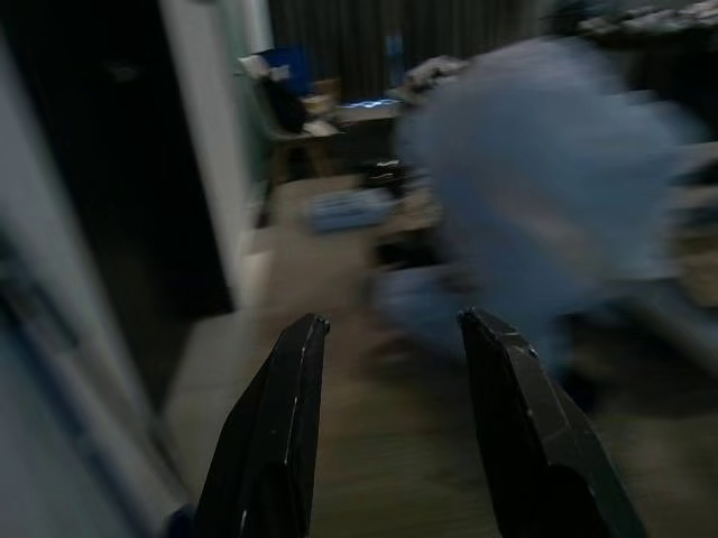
how far is the spot at 344,213 from the spot at 610,497 in real life
1) 28.5 cm
2) 114.9 cm
3) 45.4 cm
4) 72.2 cm
3
Next: depth of the spot at 401,508 minus depth of the spot at 610,497.
1) 7.5 cm
2) 13.4 cm
2
Find the distance between the spot at 344,213 and the camera.
1) 50.2 cm
2) 109.6 cm
1
Which one is farther, camera-wise: the spot at 377,250 or the spot at 488,364?
1) the spot at 377,250
2) the spot at 488,364
1
What's the z-distance of the spot at 586,453 from the camera?
1) 6.6 cm
2) 4.0 cm
3) 2.5 cm
1
